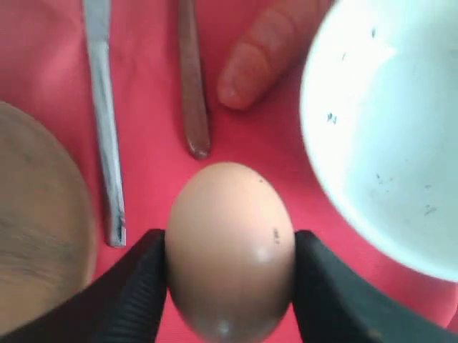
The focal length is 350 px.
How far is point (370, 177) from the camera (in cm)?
18.2
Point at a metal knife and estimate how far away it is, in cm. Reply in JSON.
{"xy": [97, 25], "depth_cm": 19.6}
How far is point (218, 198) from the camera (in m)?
0.10
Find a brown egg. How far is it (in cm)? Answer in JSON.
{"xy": [230, 235], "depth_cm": 9.4}
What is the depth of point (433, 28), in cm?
16.8
